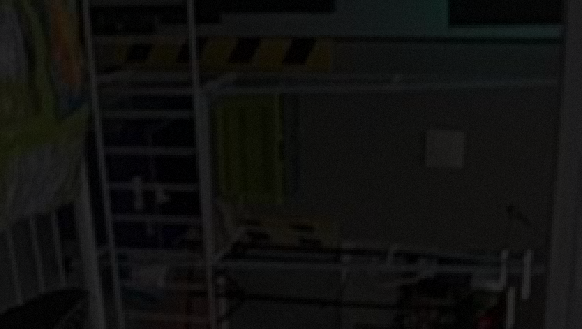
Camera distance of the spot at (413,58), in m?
Approx. 2.07 m

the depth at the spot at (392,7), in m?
Approx. 2.08 m

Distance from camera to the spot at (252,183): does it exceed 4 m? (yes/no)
No

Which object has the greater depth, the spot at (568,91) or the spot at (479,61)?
The spot at (479,61)

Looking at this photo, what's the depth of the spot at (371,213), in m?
Approx. 2.23 m

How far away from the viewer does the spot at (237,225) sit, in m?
Approx. 2.17 m

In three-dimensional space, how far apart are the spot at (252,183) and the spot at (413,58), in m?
Approx. 0.66 m

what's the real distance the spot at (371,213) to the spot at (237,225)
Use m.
Approx. 0.46 m

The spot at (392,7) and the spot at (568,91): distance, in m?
Approx. 1.75 m

